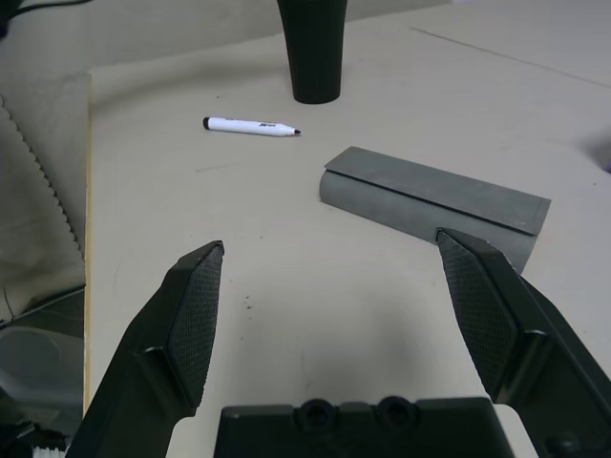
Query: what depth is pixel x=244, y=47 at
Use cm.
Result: Around 66.6 cm.
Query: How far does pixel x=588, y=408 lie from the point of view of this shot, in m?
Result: Around 0.066 m.
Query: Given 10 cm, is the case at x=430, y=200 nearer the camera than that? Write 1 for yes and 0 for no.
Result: 0
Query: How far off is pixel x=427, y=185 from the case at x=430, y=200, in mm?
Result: Around 18 mm.
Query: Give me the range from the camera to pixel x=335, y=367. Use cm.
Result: Around 20.1 cm.
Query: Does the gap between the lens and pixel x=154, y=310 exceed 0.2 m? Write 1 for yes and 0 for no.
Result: 0
